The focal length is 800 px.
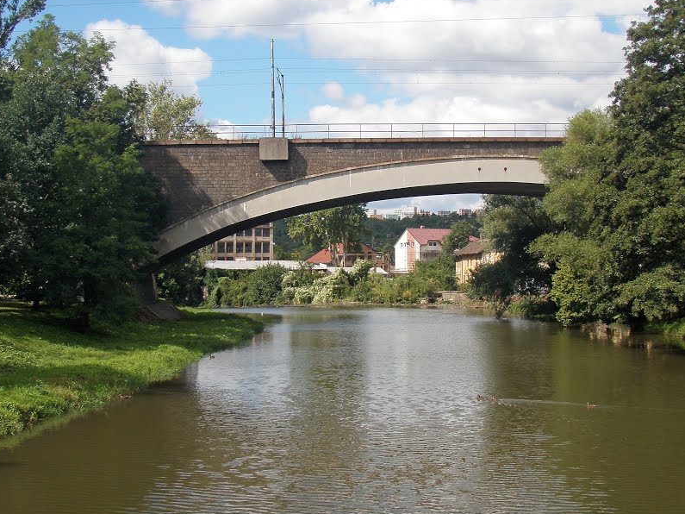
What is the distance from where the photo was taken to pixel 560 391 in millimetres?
19979

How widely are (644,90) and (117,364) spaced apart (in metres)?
19.2

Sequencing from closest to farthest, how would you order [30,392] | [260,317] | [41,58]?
[30,392] → [41,58] → [260,317]

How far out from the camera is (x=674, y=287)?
25744 millimetres

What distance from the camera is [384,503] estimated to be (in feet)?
35.6

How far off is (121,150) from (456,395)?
21735 millimetres

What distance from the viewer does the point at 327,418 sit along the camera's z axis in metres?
16.7

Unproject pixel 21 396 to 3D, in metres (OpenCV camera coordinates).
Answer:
(-6.23, 2.70, 15.78)

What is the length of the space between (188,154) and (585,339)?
19.8 metres

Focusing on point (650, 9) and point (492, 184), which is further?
point (492, 184)

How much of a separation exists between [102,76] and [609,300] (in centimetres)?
2344

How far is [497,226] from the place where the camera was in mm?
48110

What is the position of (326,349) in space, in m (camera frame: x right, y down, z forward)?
(-0.61, 3.68, 31.79)

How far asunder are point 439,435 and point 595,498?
4.42 m

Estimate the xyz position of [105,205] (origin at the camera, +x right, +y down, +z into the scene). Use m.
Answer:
(-8.12, -1.76, 27.75)

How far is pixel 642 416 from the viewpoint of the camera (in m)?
16.7

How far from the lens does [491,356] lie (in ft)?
93.6

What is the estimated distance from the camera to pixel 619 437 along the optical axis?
14683 mm

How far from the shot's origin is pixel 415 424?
16.1 m

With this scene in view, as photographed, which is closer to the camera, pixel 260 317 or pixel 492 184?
pixel 492 184

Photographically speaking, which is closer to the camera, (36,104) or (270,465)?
(270,465)

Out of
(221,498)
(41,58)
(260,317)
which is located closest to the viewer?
(221,498)

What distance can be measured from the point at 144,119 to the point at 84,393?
4796cm
